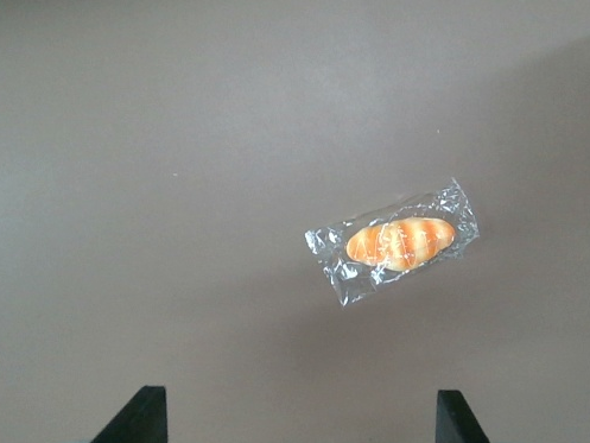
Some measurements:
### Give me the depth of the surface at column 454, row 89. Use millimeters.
544 millimeters.

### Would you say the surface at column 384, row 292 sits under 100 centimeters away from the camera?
Yes.

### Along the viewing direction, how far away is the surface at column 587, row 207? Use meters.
0.539 meters.

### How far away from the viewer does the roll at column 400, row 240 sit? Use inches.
21.6 inches.

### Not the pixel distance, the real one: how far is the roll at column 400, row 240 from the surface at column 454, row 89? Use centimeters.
19.4 centimeters.

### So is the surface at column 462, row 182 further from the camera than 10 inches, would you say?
Yes.

